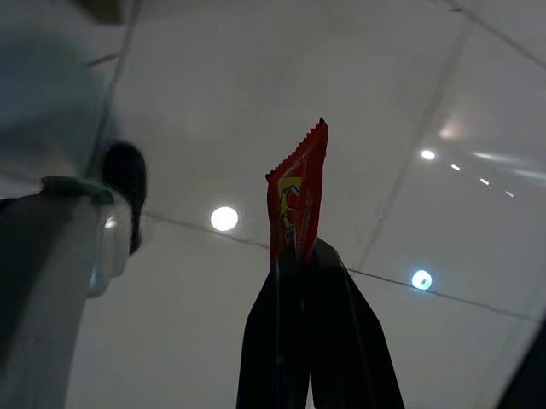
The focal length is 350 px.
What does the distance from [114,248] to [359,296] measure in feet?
0.852

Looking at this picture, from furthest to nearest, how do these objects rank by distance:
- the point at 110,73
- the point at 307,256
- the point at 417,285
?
the point at 417,285, the point at 110,73, the point at 307,256

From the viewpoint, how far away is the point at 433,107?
74.6cm

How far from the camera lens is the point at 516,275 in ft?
3.005

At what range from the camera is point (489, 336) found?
3.073 ft

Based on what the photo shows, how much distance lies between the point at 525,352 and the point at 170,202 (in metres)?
1.083

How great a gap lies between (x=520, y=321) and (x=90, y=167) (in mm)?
1142

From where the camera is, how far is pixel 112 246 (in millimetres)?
282

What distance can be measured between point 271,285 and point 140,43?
23.59 inches

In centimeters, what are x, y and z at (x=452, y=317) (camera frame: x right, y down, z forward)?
(46.5, 30.3, 88.3)

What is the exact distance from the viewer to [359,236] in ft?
2.488

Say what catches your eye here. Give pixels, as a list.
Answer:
- red wrapper [299, 200]

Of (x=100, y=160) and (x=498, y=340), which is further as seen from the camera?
(x=498, y=340)

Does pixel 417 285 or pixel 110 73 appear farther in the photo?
pixel 417 285

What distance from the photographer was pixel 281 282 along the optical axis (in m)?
0.081

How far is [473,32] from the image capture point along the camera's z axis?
73.6 centimetres

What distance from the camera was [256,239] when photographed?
0.688 meters

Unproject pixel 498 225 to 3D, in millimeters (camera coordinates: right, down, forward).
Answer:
(573, 64, 866)
